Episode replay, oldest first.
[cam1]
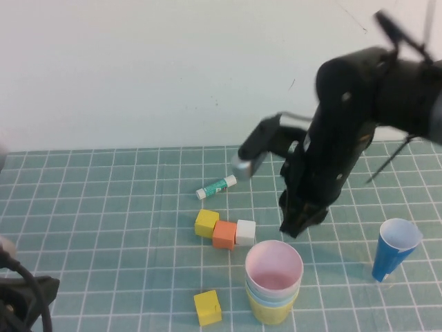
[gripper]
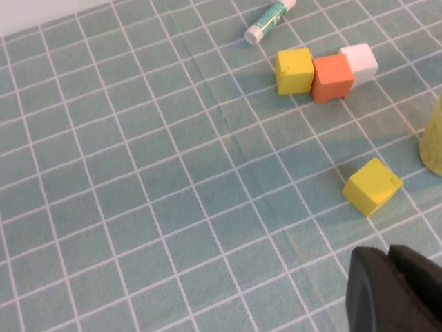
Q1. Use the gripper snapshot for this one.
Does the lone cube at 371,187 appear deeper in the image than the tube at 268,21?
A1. no

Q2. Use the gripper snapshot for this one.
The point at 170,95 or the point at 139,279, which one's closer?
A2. the point at 139,279

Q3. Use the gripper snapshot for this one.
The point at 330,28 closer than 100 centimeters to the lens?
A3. yes

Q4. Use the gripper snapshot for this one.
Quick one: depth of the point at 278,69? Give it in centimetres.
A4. 45.7 centimeters

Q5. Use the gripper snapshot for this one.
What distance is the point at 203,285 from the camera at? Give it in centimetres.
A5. 38.2 centimeters

